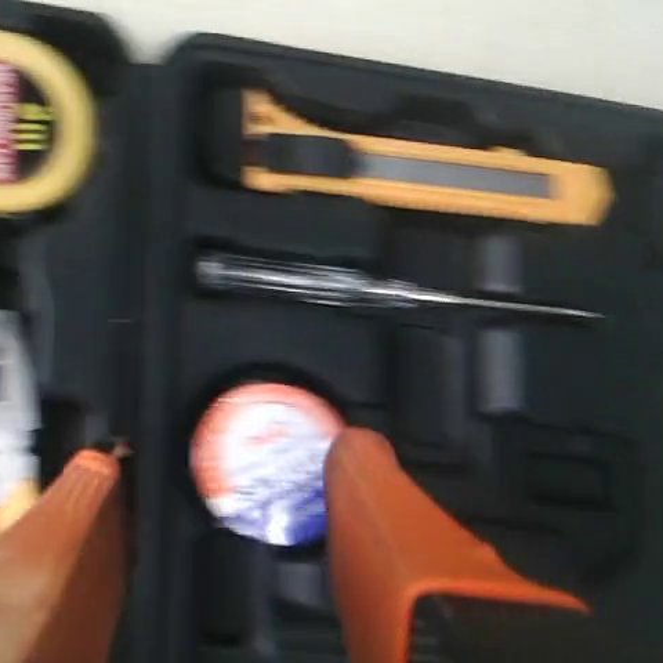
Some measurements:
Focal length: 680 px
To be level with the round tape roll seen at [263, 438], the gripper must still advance 7.7 cm.
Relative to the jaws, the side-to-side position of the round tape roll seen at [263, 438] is 0.9 cm to the right.
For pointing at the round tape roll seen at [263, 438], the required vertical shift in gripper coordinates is down.
